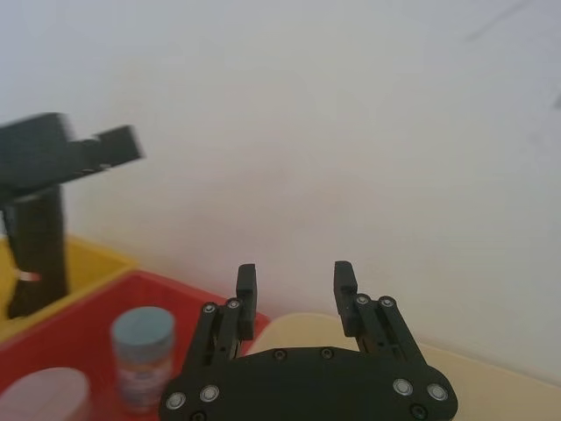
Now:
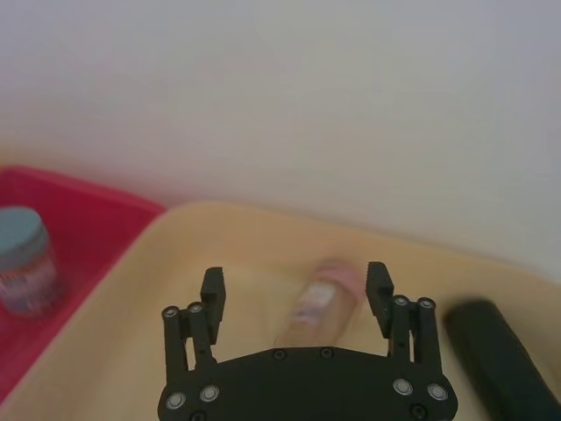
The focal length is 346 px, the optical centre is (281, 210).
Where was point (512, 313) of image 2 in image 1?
out of view
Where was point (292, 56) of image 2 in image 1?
[394, 209]
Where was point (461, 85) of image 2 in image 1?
[536, 239]
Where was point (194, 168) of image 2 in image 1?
[295, 288]
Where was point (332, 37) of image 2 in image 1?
[428, 198]
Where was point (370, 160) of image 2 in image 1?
[457, 294]
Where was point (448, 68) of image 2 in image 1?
[524, 226]
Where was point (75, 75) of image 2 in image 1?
[214, 208]
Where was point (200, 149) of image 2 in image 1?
[304, 273]
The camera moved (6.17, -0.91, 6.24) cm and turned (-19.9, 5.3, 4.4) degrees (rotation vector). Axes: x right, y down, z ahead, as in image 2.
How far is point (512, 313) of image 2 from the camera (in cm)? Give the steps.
Match in image 1: out of view, so can't triangulate
Estimated depth ~ 27.6 cm
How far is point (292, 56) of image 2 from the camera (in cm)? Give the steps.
Match in image 1: (394, 209)
Lens distortion: small
Without the rotation = (394, 209) rotated by (19.9, -5.3, -4.4) degrees = (360, 77)
Parallax in x = 360 - 292 = 68 px
Pixels from centre = 360 - 281 = 79 px
Depth = (focal length * move right - pixels from centre * move ahead) / parallax = (346 * 6.17 - 79 * 6.24) / 68 = (2134.82 - 492.96) / 68 = 1641.86 / 68 = 24.1 cm
